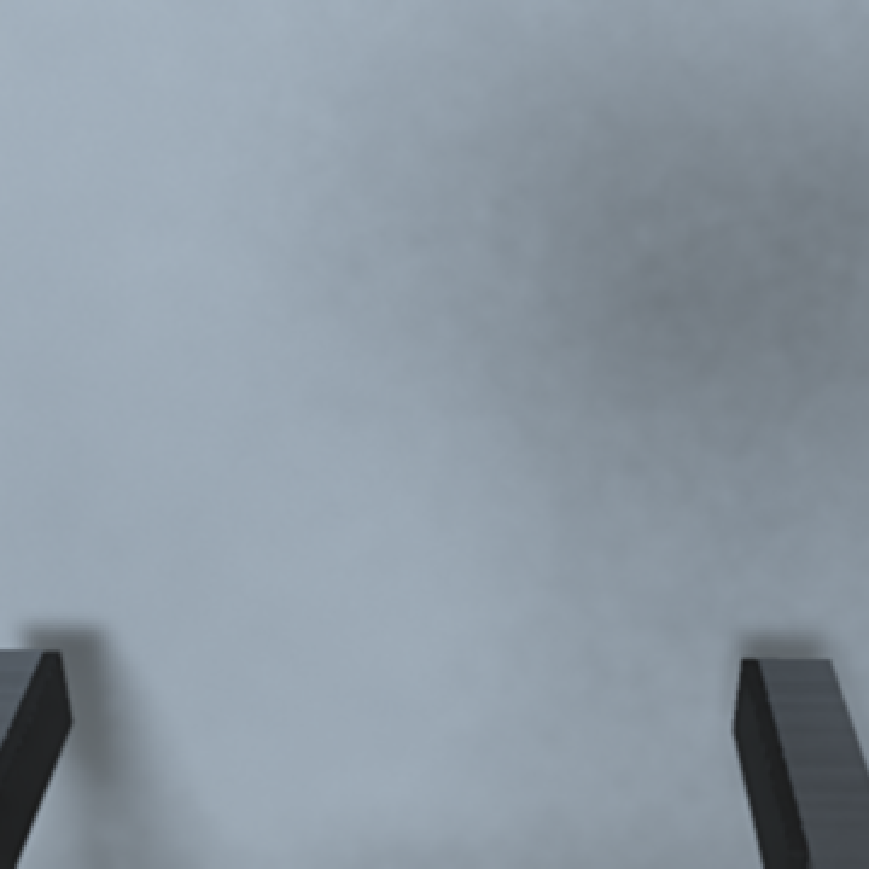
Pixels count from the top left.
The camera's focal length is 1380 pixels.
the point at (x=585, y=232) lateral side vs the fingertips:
right
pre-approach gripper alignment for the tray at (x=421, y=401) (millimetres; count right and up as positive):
[3, 35]
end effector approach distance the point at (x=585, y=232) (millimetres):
13
